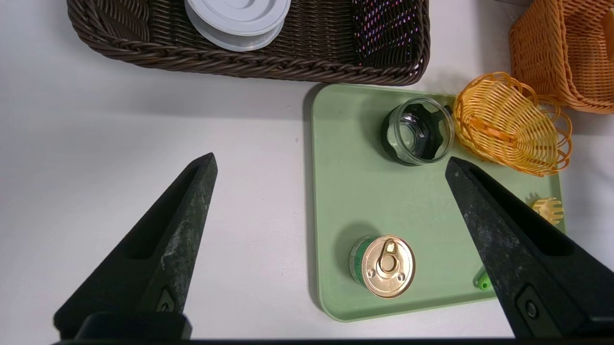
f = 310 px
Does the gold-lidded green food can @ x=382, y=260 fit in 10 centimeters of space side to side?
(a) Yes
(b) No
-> (a)
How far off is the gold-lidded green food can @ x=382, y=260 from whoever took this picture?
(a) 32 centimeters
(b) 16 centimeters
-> (a)
